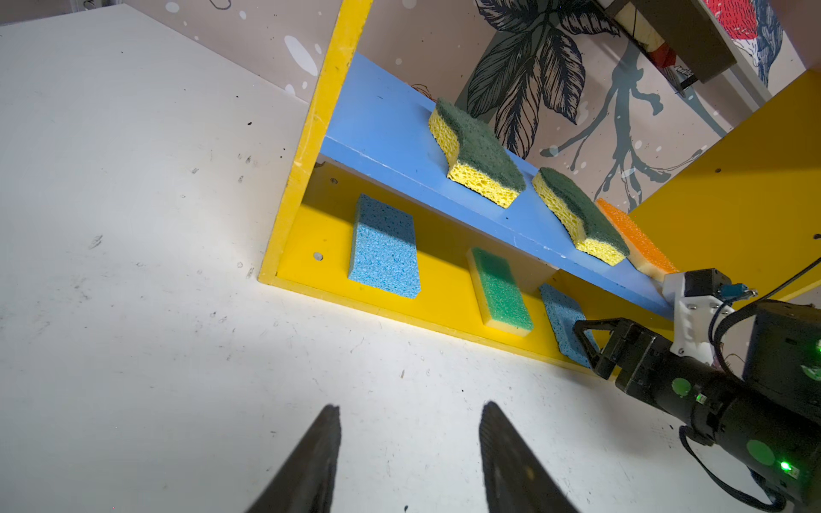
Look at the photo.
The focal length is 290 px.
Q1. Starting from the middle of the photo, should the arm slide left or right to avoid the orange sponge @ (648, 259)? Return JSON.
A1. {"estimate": "left"}

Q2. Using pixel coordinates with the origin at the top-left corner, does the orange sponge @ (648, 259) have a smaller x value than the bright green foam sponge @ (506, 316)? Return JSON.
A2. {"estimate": "no"}

